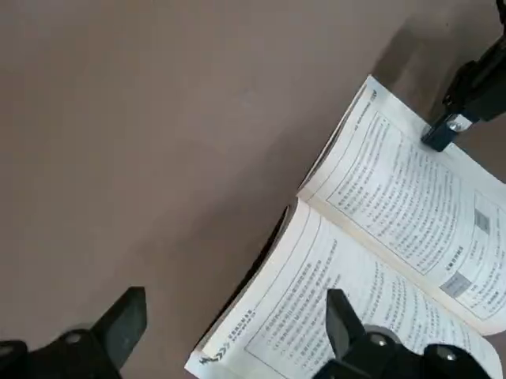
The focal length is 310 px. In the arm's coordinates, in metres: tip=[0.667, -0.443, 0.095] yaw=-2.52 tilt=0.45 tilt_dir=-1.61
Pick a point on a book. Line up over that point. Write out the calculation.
Book: at (394, 221)
Spot straight below the gripper: (212, 282)
Error right in the image ≈ 0.159 m
Error up in the image ≈ 0.052 m
Image right, in the arm's axes = (cos(yaw), sin(yaw)) = (cos(-2.52), sin(-2.52)) = (-0.813, -0.582)
Image up, in the arm's axes = (-sin(yaw), cos(yaw)) = (0.582, -0.813)
Move = error right × image right + error up × image up = 0.159 × (-0.813, -0.582) + 0.052 × (0.582, -0.813) = (-0.099, -0.135) m
Target = tip + move = (0.667, -0.443) + (-0.099, -0.135) = (0.568, -0.578) m
Distance to move = √((-0.099)² + (-0.135)²) = 0.167 m
Lined up to begin with (within 0.02 m)? 0.167 ≥ 0.02, so no
